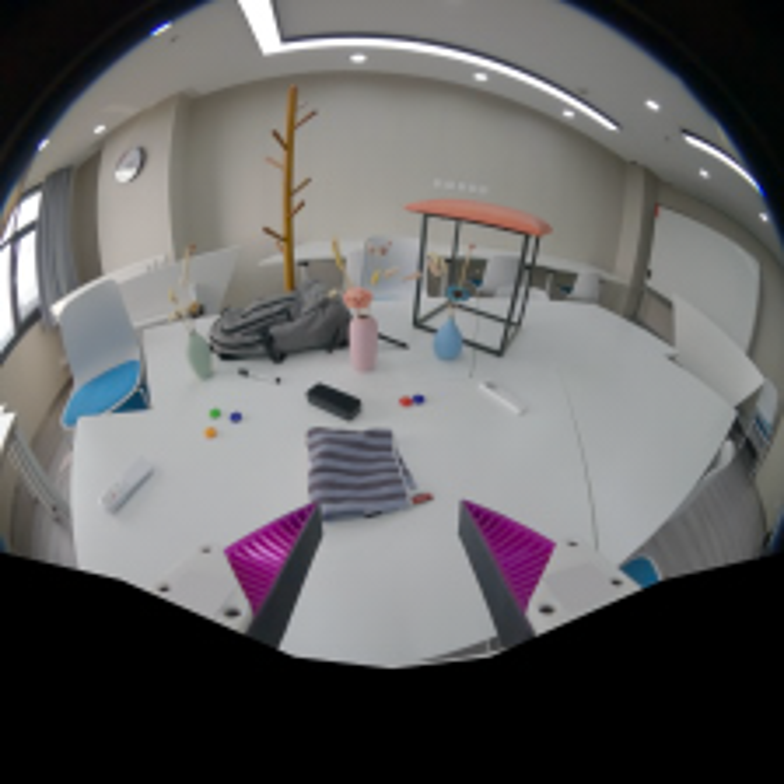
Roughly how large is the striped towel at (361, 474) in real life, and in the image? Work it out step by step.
Real size ≈ 17.6 cm
Edge pixels: (309, 474), (407, 474)
Apparent size = 407 - 309 = 98 px
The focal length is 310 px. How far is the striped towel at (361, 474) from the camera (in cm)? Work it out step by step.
Depth = focal length * real size / apparent size = 310 * 17.6 / 98 = 55.7 cm
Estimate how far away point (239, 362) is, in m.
0.86
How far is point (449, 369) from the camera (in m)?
0.88
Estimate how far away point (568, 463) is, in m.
0.59
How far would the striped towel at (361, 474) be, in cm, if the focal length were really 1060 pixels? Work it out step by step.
Depth = focal length * real size / apparent size = 1060 * 17.6 / 98 = 190.4 cm
